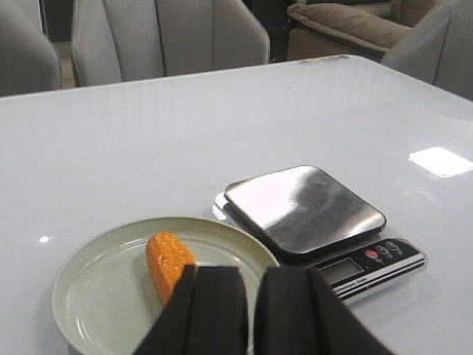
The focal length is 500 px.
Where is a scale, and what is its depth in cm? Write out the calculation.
Location: (314, 223)
Edge pixels: (250, 178), (394, 283)
Span in the image = sqrt((394 - 250)^2 + (283 - 178)^2) = 178 px
Real span ≈ 19.9 cm
Distance = focal length * real span / span in the image = 500 * 19.9 / 178 = 55.9 cm
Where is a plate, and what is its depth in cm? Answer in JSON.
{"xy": [106, 302], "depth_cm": 43.9}
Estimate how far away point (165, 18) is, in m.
1.254
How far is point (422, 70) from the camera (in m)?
1.162
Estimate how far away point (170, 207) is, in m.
0.593
